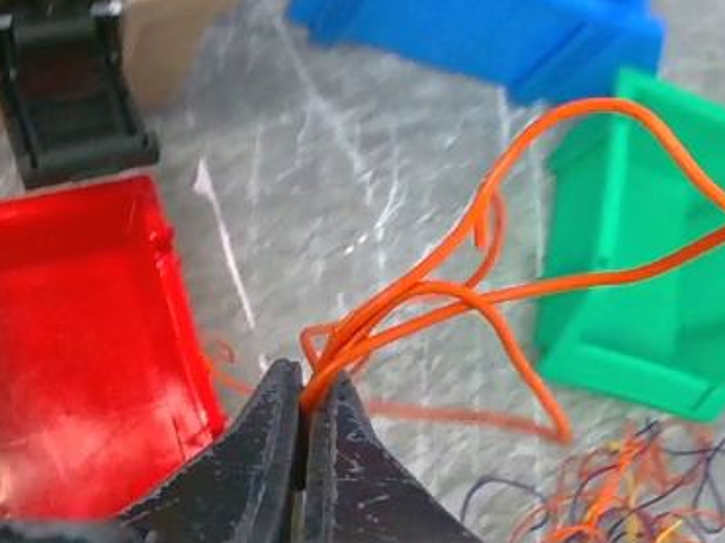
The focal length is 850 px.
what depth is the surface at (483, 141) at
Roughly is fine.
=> Roughly 54 cm from the viewpoint.
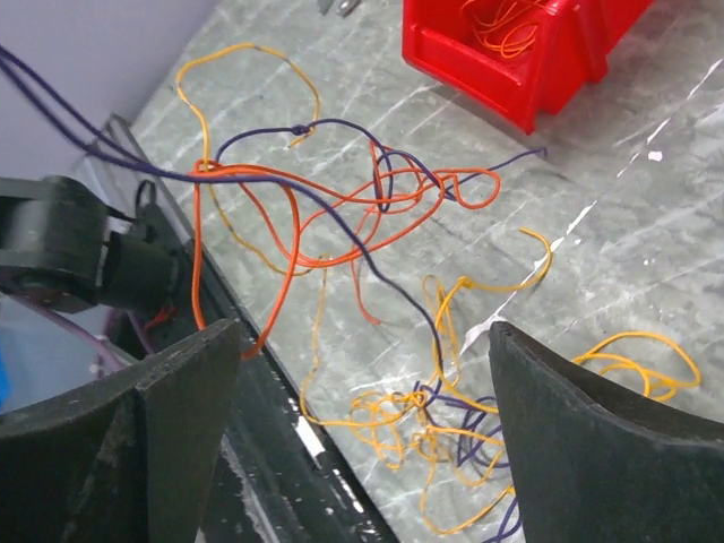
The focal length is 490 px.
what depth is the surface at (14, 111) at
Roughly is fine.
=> Roughly 56 cm from the viewpoint.
